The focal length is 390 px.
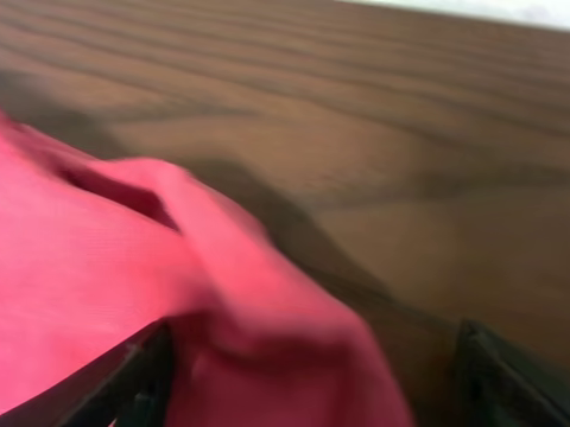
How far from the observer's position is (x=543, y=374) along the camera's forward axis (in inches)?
2.50

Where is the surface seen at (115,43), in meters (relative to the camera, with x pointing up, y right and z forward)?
(0.070, -0.069, 0.162)

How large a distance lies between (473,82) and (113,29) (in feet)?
0.48

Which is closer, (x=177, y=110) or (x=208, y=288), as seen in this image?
(x=208, y=288)

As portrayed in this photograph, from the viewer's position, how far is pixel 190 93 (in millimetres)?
147

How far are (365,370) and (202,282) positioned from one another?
0.04 m

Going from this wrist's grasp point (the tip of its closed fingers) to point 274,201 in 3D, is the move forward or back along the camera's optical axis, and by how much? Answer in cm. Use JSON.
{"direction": "forward", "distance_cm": 2.9}

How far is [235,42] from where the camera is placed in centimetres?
15.6

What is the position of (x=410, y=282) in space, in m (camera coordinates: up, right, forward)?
(-0.020, 0.036, 0.108)

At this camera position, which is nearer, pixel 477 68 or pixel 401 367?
pixel 401 367

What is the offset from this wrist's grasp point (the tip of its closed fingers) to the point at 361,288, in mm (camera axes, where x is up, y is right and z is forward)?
(13, 16, 15)

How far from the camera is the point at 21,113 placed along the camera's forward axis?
0.15m

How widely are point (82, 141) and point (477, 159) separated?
0.14 meters

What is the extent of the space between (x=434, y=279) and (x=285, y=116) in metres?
0.07

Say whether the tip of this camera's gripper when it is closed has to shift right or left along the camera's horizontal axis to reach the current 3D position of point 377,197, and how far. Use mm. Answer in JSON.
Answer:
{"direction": "right", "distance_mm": 23}

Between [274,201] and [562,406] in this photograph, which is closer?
[562,406]

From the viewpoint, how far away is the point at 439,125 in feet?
0.43

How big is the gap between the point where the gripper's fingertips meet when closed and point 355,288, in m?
0.02

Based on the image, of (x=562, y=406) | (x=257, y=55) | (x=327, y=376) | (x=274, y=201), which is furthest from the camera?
(x=257, y=55)

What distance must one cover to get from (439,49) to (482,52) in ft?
0.05

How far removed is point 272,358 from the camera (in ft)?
0.30

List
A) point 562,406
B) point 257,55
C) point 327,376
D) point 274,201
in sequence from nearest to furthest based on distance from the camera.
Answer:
point 562,406 → point 327,376 → point 274,201 → point 257,55

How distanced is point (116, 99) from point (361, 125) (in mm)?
92

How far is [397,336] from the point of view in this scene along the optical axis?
4.05 inches

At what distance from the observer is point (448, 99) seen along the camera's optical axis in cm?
13.4

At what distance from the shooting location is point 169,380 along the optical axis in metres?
0.10

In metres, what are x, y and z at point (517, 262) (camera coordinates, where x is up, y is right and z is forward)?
(-0.014, 0.068, 0.107)
